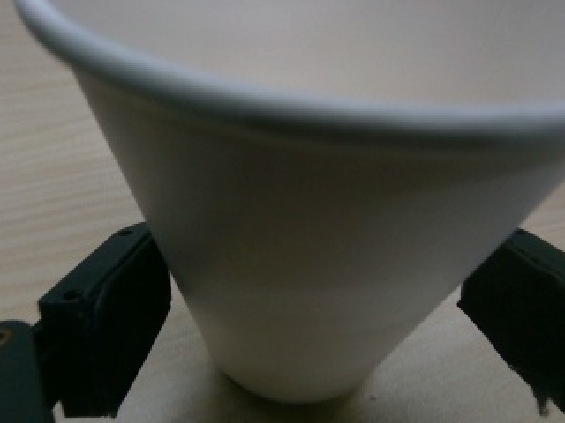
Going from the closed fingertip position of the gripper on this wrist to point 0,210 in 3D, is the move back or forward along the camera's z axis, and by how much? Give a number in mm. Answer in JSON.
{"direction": "forward", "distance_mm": 51}

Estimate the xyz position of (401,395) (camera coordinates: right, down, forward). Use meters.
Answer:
(0.037, 0.058, 0.119)

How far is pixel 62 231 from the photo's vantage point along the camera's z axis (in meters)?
0.158

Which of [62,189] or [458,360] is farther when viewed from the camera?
[62,189]

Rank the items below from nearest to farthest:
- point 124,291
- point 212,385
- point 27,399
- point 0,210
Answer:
point 27,399 < point 124,291 < point 212,385 < point 0,210

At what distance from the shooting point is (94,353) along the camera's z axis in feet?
0.213

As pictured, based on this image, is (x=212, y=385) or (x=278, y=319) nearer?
(x=278, y=319)

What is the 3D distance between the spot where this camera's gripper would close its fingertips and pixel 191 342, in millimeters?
56

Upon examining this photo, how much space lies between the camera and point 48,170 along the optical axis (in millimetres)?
184

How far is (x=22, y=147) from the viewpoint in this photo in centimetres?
19.5

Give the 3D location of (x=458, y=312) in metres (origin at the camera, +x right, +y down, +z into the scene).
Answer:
(0.065, 0.037, 0.140)

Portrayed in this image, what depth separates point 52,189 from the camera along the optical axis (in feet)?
0.573

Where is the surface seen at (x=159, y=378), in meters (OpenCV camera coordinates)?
(-0.038, 0.052, 0.119)

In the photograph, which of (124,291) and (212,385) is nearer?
(124,291)

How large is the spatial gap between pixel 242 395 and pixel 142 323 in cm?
5.3

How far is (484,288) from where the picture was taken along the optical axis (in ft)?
0.277

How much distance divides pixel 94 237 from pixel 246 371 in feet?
0.325

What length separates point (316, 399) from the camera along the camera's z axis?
0.114 meters

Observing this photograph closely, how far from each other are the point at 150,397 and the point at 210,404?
0.018 m

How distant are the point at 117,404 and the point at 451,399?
0.098m

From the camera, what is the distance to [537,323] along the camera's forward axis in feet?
0.232

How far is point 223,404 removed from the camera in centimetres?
11.5

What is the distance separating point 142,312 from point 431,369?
0.095 meters

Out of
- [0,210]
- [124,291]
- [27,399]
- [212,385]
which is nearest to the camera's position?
[27,399]

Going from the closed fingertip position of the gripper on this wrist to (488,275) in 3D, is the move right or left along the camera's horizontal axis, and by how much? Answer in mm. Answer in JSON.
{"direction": "right", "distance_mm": 34}

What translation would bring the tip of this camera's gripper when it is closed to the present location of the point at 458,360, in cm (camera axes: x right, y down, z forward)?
(4.8, 4.2, 1.4)

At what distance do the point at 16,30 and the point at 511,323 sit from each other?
0.369 m
